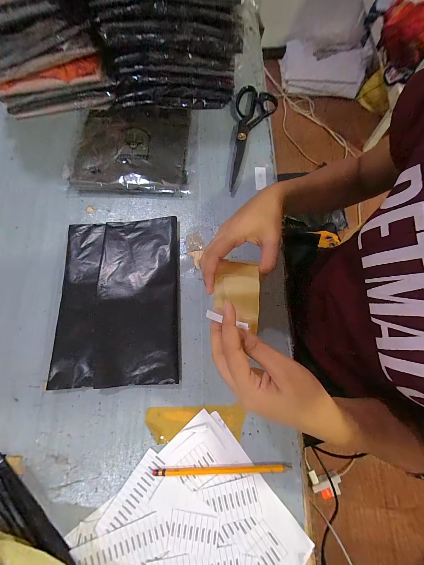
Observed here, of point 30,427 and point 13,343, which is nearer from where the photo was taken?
point 30,427

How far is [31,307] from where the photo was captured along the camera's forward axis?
0.38 meters

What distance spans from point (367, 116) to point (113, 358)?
1638 mm

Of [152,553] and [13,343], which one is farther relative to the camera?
[13,343]

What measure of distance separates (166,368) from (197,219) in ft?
0.85

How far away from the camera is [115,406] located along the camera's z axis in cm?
33.5

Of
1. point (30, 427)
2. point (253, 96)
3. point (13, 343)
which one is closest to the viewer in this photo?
point (30, 427)

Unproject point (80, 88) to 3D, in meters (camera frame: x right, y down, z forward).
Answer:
(-0.261, -0.384, 0.467)

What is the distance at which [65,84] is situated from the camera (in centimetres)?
45.8

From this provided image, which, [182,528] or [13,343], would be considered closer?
[182,528]

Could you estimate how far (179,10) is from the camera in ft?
1.19

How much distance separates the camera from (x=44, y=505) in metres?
0.30

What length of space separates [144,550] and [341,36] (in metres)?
2.00

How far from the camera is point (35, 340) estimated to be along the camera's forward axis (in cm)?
36.9

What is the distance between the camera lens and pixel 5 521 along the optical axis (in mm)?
275

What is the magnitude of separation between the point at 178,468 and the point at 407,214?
0.40m

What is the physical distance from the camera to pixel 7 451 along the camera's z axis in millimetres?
326

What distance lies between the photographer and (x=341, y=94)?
4.186 feet

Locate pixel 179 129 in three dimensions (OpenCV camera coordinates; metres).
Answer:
(-0.065, -0.309, 0.468)

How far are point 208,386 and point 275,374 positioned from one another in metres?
0.18

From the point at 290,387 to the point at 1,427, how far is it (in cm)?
42.9

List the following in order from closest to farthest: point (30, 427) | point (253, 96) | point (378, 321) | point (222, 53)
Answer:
point (378, 321)
point (30, 427)
point (222, 53)
point (253, 96)

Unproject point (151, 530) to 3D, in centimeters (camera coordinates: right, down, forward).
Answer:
(-7.9, 32.4, 28.6)
